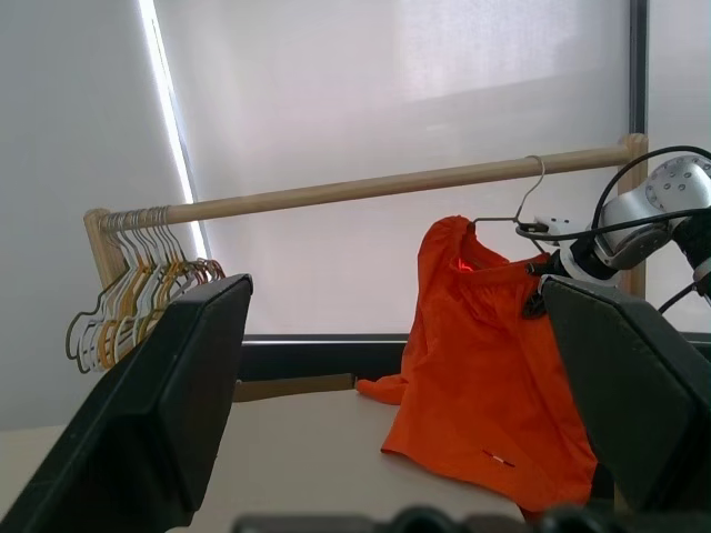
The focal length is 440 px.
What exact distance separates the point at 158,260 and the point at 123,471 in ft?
2.424

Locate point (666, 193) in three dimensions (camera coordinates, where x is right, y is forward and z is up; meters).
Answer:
(0.275, 0.382, 0.062)

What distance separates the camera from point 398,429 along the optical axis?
55.1cm

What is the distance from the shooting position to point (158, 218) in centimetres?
70.1

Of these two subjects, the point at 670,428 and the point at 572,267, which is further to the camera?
the point at 572,267

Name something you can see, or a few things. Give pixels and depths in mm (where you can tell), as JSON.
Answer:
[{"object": "thin wire hanger", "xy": [521, 204]}, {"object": "wooden rail", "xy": [378, 189], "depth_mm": 693}]

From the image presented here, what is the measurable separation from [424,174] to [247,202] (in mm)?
293

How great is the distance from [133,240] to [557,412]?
26.75 inches

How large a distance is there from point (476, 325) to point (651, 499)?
0.533 meters

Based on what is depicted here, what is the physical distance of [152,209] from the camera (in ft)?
2.309

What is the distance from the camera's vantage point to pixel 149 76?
1.142m

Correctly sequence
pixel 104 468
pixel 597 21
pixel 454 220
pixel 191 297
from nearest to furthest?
pixel 104 468 < pixel 191 297 < pixel 454 220 < pixel 597 21

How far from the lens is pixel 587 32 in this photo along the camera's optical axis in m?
1.019

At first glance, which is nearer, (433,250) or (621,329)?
(621,329)

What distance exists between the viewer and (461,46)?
1076 millimetres

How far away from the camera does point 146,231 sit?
727 millimetres

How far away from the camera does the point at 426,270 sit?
2.037ft

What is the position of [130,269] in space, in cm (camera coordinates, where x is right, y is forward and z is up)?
(-37.7, 74.1, -0.8)
